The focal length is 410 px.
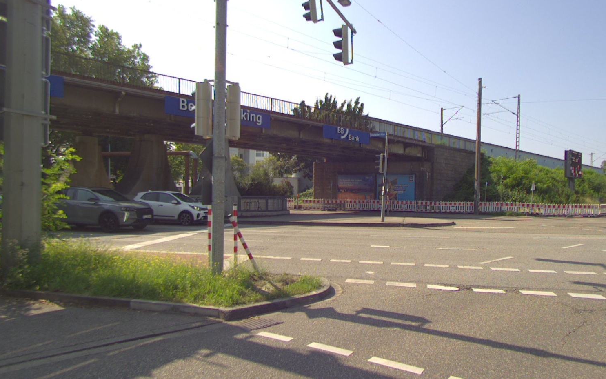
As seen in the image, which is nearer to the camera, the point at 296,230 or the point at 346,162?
the point at 296,230

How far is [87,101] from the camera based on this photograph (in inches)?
804

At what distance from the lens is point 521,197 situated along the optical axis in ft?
117

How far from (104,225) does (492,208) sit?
103 feet

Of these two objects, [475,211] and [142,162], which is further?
[475,211]

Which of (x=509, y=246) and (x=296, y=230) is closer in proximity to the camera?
(x=509, y=246)

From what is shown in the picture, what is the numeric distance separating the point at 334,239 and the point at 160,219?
913cm

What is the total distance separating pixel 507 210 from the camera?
3457cm

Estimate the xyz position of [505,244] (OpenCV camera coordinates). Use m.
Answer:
(6.10, 1.58, 11.88)

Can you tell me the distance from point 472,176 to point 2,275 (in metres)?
39.3

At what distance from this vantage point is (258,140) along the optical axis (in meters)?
30.9

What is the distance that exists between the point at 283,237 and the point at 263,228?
340 cm

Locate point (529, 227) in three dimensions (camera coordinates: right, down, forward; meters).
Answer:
(10.06, 1.64, 17.57)

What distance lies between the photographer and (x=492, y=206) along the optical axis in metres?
35.2

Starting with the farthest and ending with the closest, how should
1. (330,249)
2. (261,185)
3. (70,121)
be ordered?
(261,185), (70,121), (330,249)

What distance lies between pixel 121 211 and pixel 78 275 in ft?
30.3

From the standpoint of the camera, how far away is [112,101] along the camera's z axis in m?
21.2

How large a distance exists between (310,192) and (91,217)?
32416mm

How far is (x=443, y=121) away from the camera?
57.9 metres

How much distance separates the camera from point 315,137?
98.0ft

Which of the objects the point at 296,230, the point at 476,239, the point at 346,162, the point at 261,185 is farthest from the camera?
the point at 261,185

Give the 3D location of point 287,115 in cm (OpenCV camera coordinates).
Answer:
(-95, -465, 2675)

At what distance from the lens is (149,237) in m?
13.2
